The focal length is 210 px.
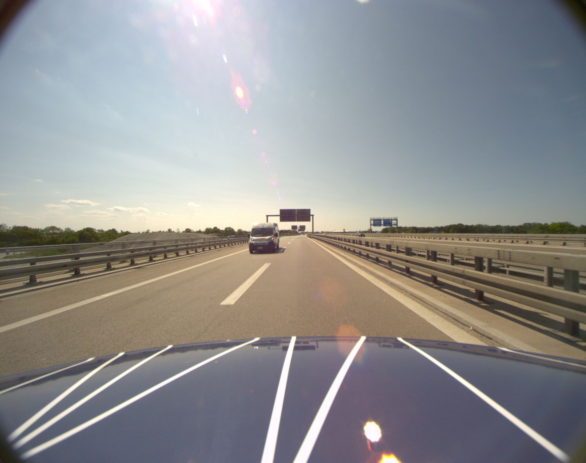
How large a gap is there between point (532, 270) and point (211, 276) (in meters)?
8.66

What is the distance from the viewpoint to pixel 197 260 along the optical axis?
44.4ft

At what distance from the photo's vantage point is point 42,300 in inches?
226

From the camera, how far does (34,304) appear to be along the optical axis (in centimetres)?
539

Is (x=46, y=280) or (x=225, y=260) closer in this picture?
(x=46, y=280)

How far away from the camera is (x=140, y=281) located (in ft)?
25.8

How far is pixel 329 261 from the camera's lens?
11116 millimetres

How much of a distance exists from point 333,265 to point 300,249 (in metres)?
9.49

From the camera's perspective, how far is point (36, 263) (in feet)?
22.4

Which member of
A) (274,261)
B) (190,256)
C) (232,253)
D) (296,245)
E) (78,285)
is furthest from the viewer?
(296,245)

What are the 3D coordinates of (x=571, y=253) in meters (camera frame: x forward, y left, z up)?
(13.50, -18.17, -1.26)

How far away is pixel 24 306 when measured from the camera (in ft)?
17.2

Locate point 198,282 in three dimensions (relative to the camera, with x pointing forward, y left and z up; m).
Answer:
(7.34, 3.43, -1.72)

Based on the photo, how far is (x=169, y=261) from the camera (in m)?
12.8

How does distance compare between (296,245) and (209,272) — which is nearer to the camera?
(209,272)

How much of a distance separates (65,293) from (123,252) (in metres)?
4.17

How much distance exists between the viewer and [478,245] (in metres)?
20.9

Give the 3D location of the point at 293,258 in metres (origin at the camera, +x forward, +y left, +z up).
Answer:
(12.95, 0.05, -1.54)

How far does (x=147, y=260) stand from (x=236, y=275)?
808 centimetres

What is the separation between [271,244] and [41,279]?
11107 mm

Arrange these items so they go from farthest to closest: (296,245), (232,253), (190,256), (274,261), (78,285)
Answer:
1. (296,245)
2. (232,253)
3. (190,256)
4. (274,261)
5. (78,285)

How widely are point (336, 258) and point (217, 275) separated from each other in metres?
6.99

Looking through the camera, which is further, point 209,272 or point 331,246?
point 331,246
